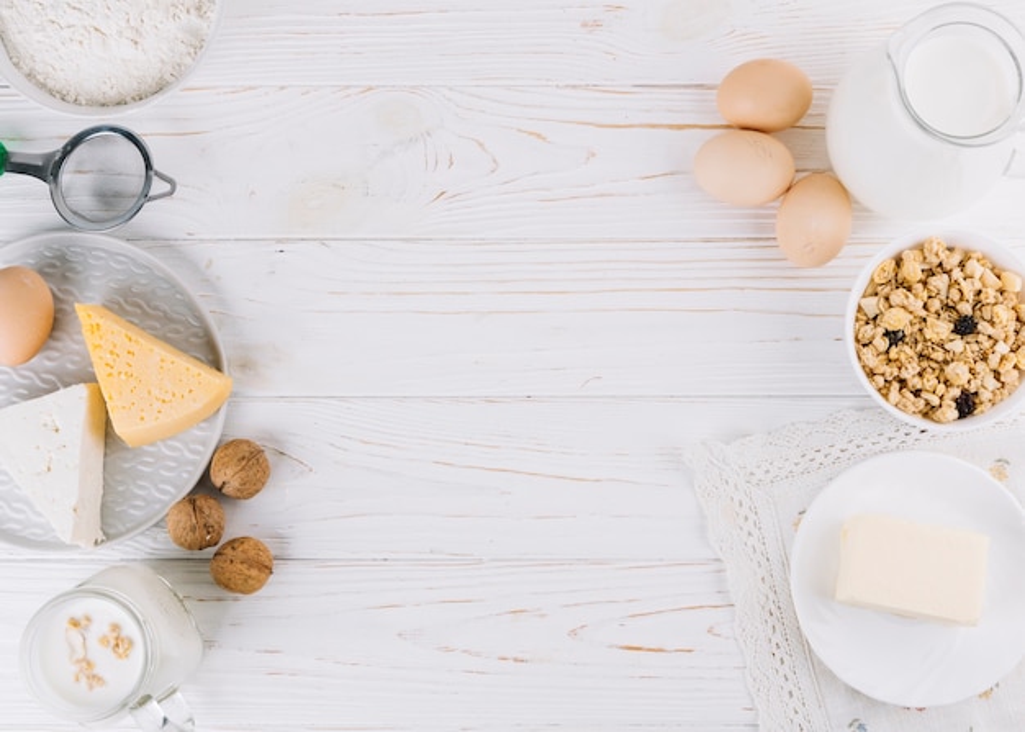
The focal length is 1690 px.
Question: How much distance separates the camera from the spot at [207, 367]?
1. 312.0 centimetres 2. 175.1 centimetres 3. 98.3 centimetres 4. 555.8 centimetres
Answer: 3.

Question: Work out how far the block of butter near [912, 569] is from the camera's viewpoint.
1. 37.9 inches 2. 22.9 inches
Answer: 1.

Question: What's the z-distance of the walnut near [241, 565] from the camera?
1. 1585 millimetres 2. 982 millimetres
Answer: 2.

